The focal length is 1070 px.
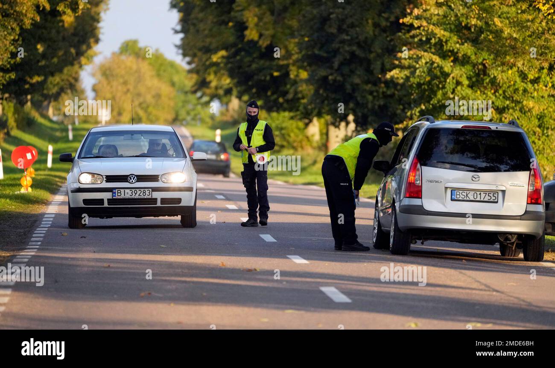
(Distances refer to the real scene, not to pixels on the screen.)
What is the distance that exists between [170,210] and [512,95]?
14.5 metres

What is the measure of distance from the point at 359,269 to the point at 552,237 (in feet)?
23.8

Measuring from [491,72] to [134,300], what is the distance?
20.2 metres

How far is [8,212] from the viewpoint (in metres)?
19.8

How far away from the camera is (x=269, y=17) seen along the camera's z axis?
46.6 meters

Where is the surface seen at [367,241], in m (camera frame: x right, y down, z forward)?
(1.34, 0.86, 15.91)

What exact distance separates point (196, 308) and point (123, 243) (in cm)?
556

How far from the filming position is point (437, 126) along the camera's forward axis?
1309 centimetres

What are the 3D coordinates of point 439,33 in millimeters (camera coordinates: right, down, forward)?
(4270, -3972, 28172)

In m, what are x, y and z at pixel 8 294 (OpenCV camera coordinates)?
(-2.44, 1.00, 9.67)

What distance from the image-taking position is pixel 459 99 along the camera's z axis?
2841 cm

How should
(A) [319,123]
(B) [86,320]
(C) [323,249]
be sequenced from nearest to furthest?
1. (B) [86,320]
2. (C) [323,249]
3. (A) [319,123]

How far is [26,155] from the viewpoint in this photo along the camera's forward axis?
2466 cm

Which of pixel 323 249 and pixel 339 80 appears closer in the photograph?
pixel 323 249

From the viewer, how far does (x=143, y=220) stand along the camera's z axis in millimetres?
19125

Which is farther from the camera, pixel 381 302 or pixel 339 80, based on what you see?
pixel 339 80

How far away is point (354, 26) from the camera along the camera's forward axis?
3903 cm

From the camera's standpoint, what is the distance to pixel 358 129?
138 ft

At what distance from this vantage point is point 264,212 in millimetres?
17484

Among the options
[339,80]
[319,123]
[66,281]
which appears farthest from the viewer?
[319,123]

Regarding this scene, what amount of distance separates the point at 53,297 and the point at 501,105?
20.6 m

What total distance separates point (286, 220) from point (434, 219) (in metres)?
6.79
